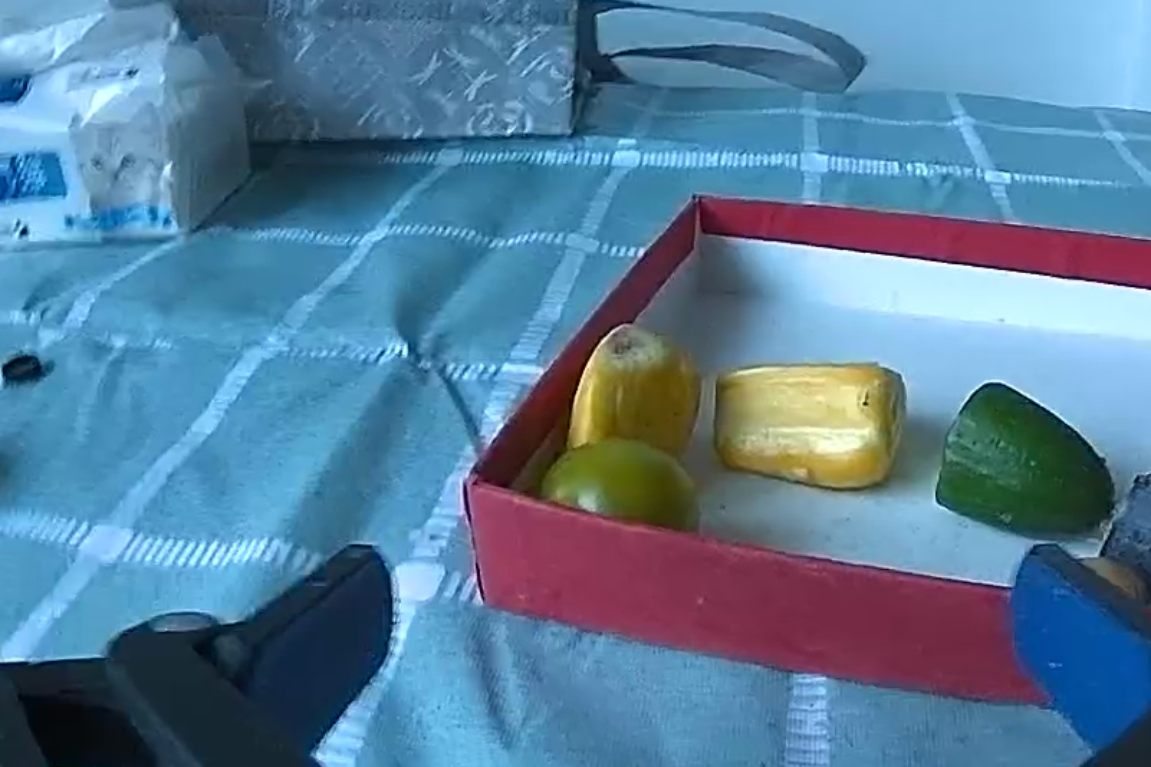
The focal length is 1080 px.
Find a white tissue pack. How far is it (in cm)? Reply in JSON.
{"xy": [85, 151], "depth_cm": 39.9}
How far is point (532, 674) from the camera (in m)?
0.212
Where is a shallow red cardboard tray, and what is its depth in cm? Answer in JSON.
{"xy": [760, 593], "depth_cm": 20.3}
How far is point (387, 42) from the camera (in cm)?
52.3
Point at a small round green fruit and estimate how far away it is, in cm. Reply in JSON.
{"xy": [620, 481], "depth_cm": 22.3}
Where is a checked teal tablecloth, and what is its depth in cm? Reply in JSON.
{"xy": [257, 352], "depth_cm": 33.3}
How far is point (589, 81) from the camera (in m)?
0.642
